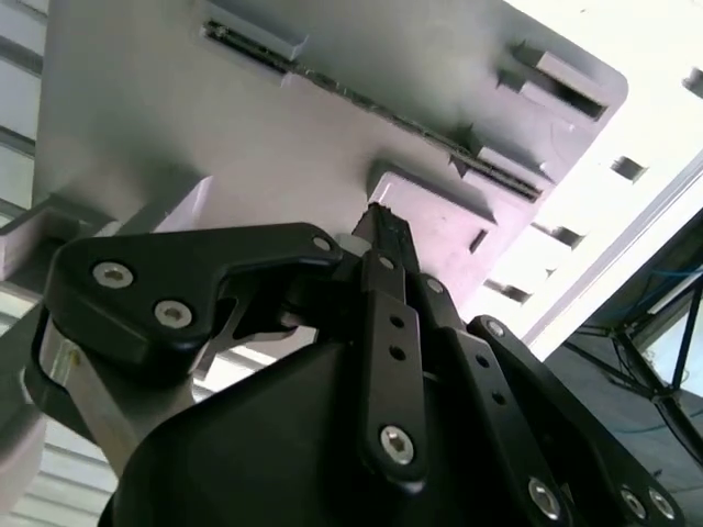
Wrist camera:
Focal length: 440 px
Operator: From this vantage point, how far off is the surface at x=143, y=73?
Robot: 0.175 m.
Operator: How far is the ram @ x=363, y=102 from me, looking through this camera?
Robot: 0.160 m.
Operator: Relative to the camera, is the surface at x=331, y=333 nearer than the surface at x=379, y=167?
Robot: Yes.
